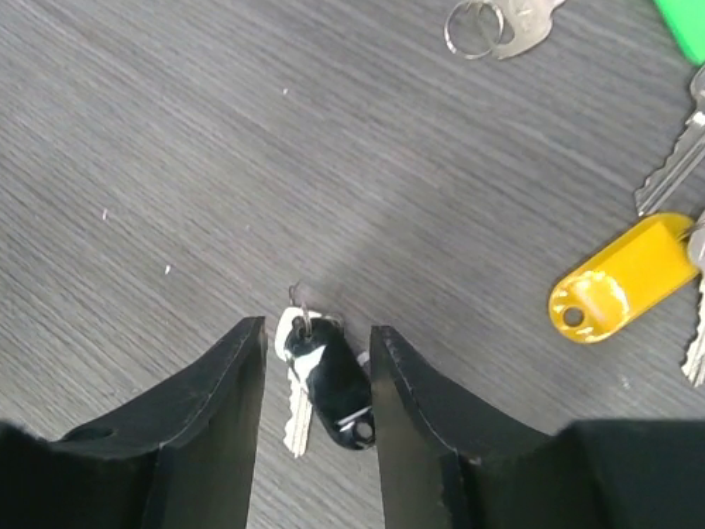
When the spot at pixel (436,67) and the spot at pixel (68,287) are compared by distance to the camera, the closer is the spot at pixel (436,67).
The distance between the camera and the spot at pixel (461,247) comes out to 17.9 centimetres.
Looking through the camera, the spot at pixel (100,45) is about 20.7 centimetres away.
